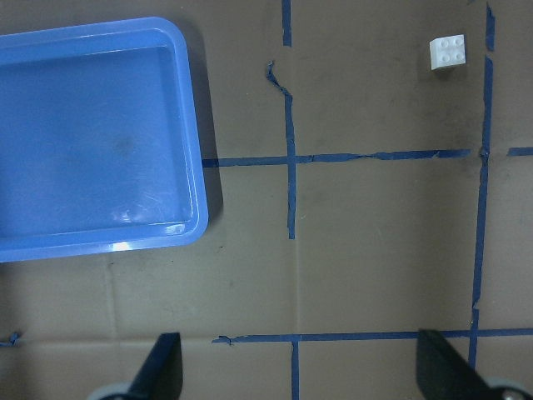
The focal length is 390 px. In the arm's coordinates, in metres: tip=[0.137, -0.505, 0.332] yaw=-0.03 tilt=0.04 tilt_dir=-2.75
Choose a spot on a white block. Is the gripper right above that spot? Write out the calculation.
White block: at (446, 50)
Spot straight below the gripper: (287, 217)
Error right in the image ≈ 0.181 m
Error up in the image ≈ 0.193 m
Image right, in the arm's axes = (cos(yaw), sin(yaw)) = (cos(-0.03), sin(-0.03)) = (1.000, -0.030)
Image up, in the arm's axes = (-sin(yaw), cos(yaw)) = (0.030, 1.000)
Move = error right * image right + error up * image up = 0.181 * (1.000, -0.030) + 0.193 * (0.030, 1.000) = (0.187, 0.188) m
Target = tip + move = (0.137, -0.505) + (0.187, 0.188) = (0.324, -0.317) m
Length of the move = sqrt(0.187^2 + 0.188^2) = 0.265 m
Lined up (within 0.02 m)? 0.265 >= 0.02, so no
